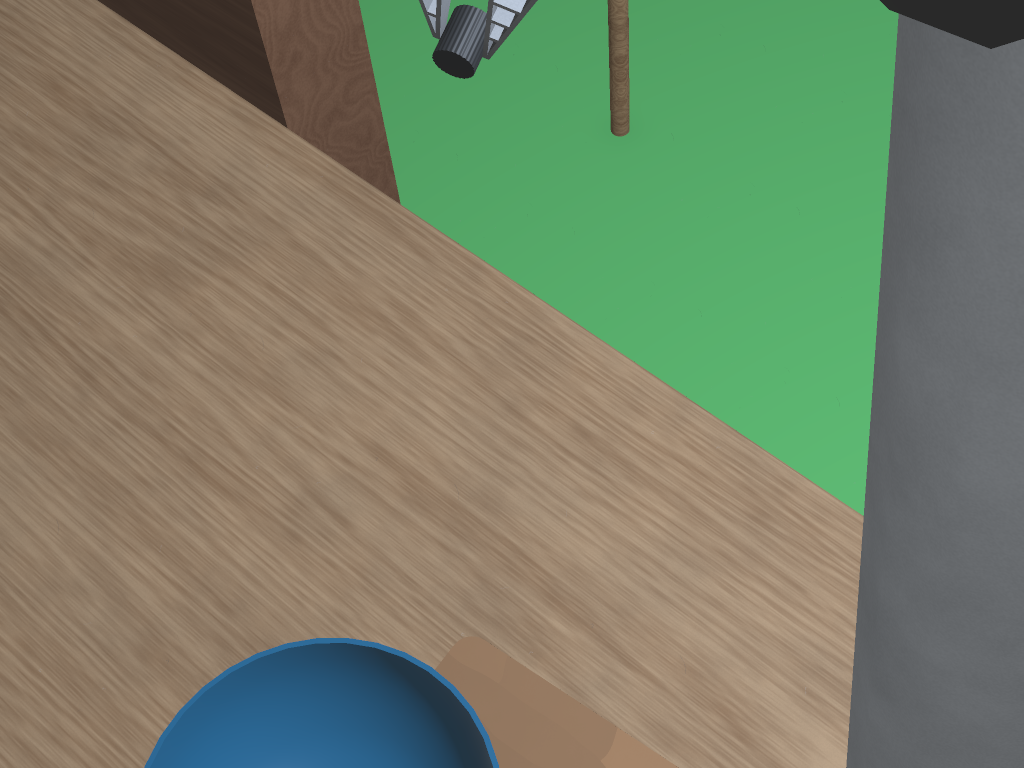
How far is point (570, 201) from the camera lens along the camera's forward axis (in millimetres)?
2195

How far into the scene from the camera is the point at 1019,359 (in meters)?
0.29

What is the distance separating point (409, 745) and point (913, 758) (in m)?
0.45

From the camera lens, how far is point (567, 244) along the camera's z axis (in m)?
2.15

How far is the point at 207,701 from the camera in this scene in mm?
807

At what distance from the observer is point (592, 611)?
35.14 inches

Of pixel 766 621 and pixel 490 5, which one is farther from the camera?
pixel 766 621

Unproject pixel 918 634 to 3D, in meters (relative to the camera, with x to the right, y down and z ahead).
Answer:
(0.102, 0.063, 0.384)

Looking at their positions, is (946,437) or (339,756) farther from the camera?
(339,756)

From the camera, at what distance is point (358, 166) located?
1547mm

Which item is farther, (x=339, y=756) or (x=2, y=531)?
(x=2, y=531)

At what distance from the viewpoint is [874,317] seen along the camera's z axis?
80.74 inches

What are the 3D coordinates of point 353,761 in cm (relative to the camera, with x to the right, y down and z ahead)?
(-8.8, 20.9, 84.6)

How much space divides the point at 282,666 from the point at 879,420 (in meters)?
0.53

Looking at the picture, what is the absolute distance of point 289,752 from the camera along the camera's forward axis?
84.4 centimetres

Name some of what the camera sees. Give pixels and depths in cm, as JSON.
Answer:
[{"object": "cap", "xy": [461, 42], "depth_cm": 65.5}]

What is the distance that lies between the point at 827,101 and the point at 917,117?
6.758ft

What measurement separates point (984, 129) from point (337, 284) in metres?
0.80
